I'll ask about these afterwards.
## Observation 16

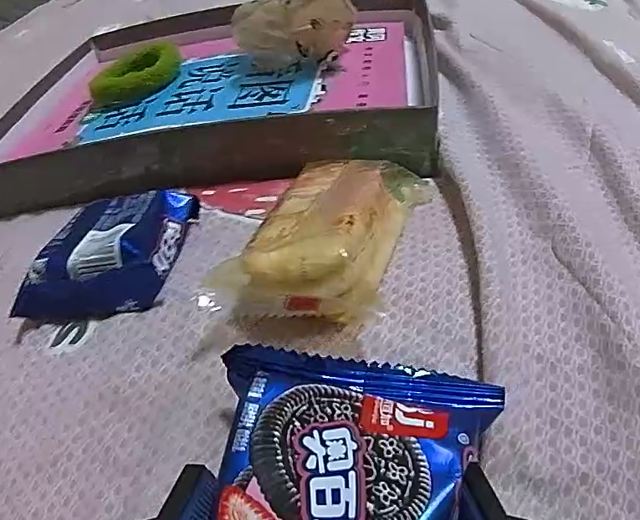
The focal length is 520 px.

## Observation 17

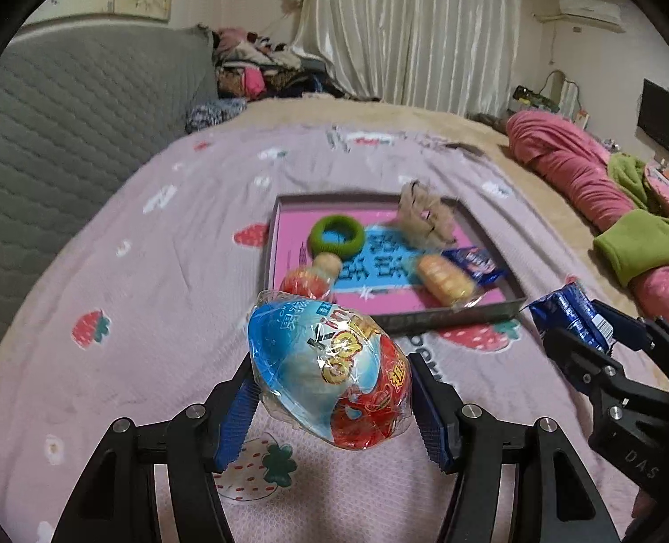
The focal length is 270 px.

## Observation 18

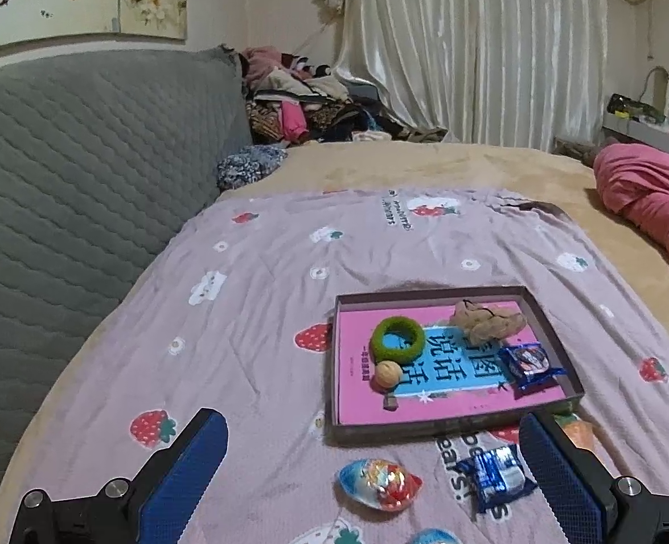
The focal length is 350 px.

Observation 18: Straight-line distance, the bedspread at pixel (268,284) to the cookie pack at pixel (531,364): 43 cm.
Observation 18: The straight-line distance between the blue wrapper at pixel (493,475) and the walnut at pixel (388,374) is 17 cm.
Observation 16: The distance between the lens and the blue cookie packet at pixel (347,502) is 9 cm.
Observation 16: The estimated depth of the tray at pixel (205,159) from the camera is 25 cm.
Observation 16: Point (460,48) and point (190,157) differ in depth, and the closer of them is point (190,157).
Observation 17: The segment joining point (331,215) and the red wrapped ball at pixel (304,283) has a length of 19 cm.
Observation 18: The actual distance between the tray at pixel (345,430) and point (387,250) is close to 39 cm.
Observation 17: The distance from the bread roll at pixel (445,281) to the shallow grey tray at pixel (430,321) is 5 cm.
